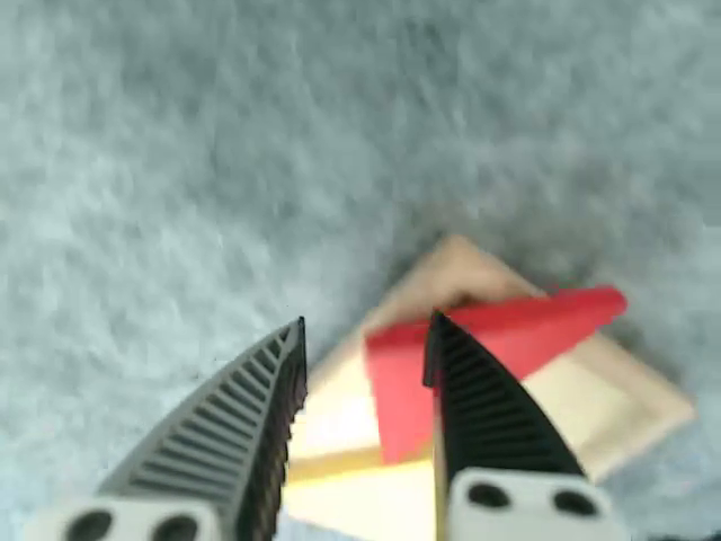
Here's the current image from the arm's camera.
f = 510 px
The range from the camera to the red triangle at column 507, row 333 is 13.2 cm.
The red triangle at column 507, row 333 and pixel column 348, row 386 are 5.2 cm apart.
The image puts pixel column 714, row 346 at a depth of 17.3 cm.
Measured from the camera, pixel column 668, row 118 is 12.2 cm away.
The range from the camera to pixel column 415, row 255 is 13.6 cm.
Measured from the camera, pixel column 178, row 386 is 15.4 cm away.
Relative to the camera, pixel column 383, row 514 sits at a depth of 19.2 cm.
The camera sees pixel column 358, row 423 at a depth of 17.2 cm.
